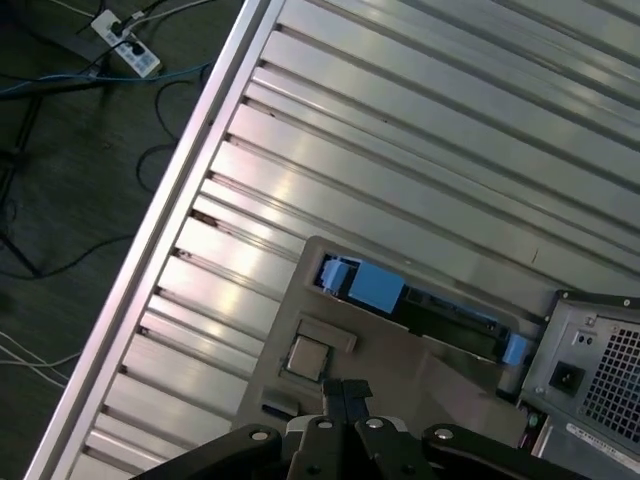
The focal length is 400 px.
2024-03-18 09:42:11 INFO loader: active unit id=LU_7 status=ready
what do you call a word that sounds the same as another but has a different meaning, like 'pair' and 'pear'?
a homophone
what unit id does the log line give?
LU_7
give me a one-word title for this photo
workbench
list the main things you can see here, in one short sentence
there's a ridged metal table, a grey tray with a square chip and a blue-ended part, a metal box with a mesh vent, a black gripper, and some cables and a power strip on the floor.
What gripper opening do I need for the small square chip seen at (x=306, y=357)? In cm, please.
3.2
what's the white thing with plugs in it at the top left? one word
powerstrip
